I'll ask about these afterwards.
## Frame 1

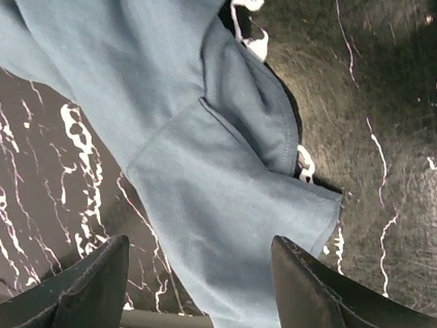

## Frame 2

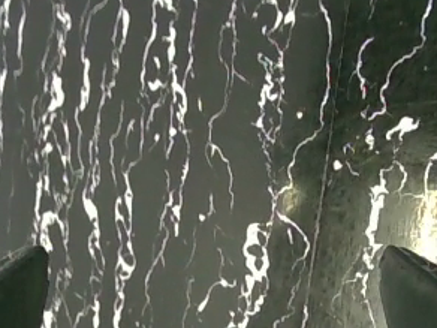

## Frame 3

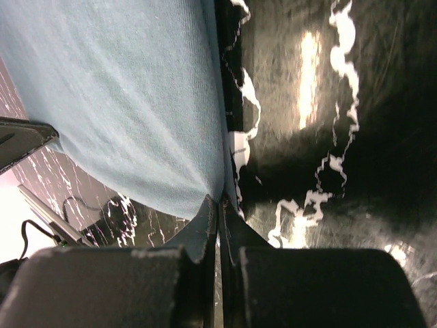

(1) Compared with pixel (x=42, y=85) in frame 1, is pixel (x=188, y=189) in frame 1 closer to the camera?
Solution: yes
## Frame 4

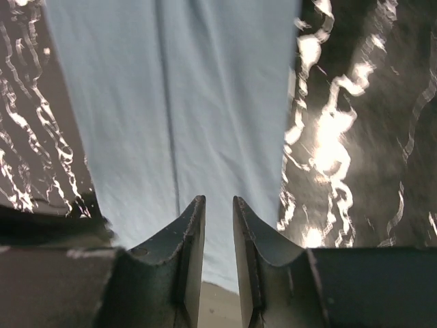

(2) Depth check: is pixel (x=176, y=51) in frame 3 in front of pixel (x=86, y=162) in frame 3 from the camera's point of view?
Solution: yes
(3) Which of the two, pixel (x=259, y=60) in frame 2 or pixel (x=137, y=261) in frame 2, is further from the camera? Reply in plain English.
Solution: Pixel (x=137, y=261) in frame 2.
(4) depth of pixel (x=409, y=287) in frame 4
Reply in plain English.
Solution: 31 millimeters.
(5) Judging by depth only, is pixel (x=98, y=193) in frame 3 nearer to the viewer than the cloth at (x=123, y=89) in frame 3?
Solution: no
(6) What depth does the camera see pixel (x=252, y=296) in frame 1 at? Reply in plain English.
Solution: It's about 273 millimeters away.
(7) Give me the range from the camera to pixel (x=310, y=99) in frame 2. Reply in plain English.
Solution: 425 millimeters or so.
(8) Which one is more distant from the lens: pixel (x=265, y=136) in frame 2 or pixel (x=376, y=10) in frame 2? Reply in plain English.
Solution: That would be pixel (x=265, y=136) in frame 2.
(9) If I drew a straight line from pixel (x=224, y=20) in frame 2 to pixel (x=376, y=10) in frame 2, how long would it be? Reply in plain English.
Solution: approx 136 millimeters
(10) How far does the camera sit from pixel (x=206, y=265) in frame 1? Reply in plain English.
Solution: 272 millimeters from the camera.
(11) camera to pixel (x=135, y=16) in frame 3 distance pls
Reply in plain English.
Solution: Around 120 millimeters.
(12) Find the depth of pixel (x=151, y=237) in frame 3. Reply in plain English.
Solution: 253 millimeters.
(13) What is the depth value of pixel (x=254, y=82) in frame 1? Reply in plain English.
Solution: 247 millimeters from the camera.
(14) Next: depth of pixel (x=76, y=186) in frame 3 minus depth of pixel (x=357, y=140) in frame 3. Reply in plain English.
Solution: The gap is 248 millimeters.
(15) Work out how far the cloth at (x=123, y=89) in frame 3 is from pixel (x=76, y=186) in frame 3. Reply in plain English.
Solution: They're about 236 millimeters apart.
